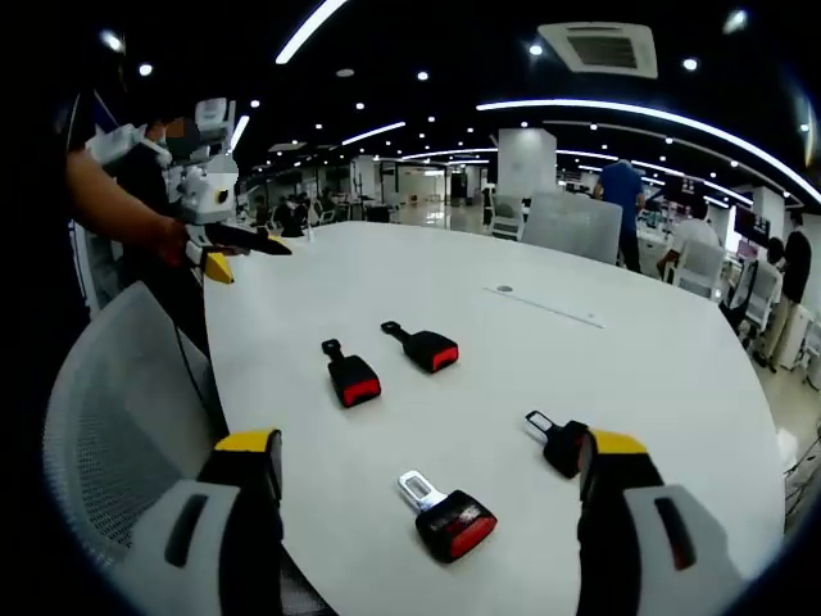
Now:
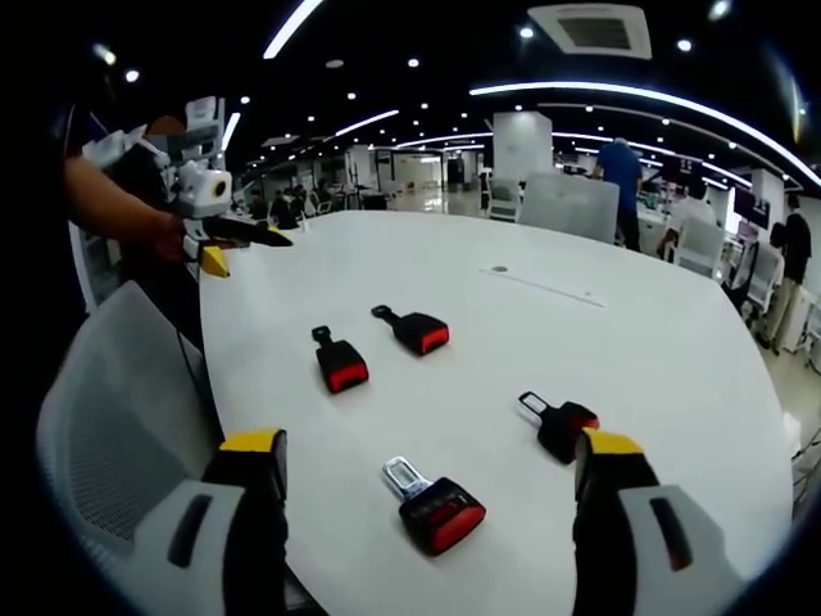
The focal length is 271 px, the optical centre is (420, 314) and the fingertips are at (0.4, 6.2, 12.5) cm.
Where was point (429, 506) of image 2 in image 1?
[445, 517]
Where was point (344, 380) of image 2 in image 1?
[357, 395]
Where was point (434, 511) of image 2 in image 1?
[450, 522]
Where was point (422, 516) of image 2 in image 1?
[439, 527]
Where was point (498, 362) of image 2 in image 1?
[505, 381]
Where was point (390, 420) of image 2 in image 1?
[403, 435]
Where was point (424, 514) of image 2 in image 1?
[440, 525]
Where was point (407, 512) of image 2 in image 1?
[423, 523]
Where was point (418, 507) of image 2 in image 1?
[435, 518]
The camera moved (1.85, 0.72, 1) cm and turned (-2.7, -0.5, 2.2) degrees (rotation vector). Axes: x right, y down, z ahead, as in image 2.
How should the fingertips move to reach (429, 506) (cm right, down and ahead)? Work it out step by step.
Match in image 1: (445, 517)
Lens distortion: too large to triangulate
Estimated depth ≈ 14.8 cm
Right of the camera ≈ 0.6 cm
Down from the camera ≈ 12.8 cm
From the fingertips = (right, down, depth) - fingertips = (0.6, 12.8, 14.8) - (0.4, 6.2, 12.5) = (0.2, 6.6, 2.3) cm
If I closed now, would that point be between the fingertips? no
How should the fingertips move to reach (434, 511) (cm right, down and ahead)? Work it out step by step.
Match in image 1: (450, 522)
Lens distortion: too large to triangulate
Estimated depth ≈ 14.4 cm
Right of the camera ≈ 0.9 cm
Down from the camera ≈ 13.0 cm
From the fingertips = (right, down, depth) - fingertips = (0.9, 13.0, 14.4) - (0.4, 6.2, 12.5) = (0.5, 6.8, 1.9) cm
If I closed now, would that point be between the fingertips? no
